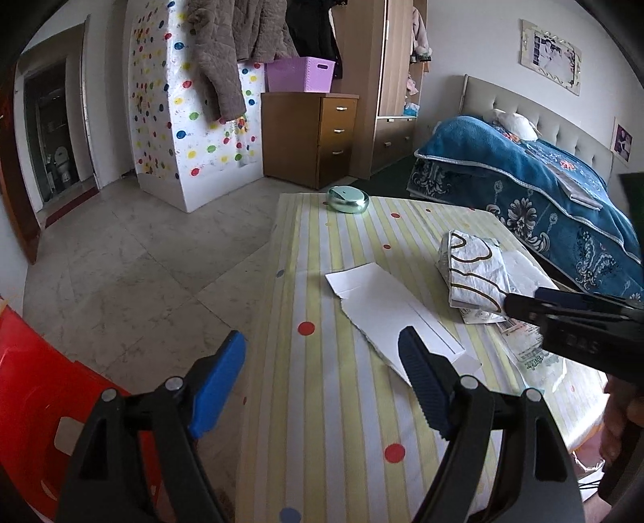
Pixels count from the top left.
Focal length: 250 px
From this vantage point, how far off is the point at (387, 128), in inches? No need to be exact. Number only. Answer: 59
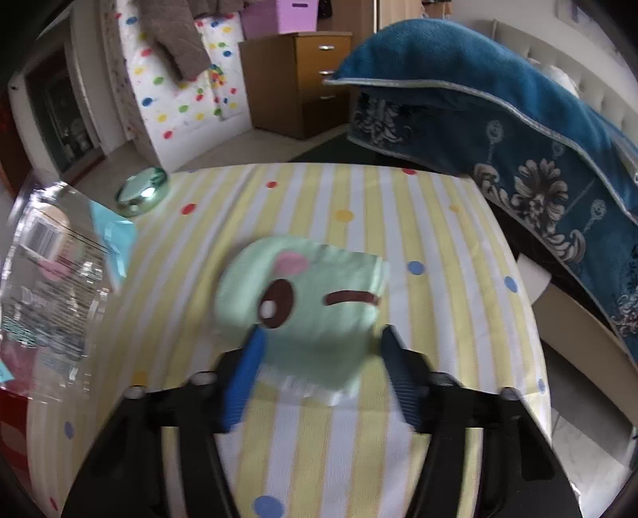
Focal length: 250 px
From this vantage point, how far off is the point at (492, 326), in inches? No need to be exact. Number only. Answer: 5
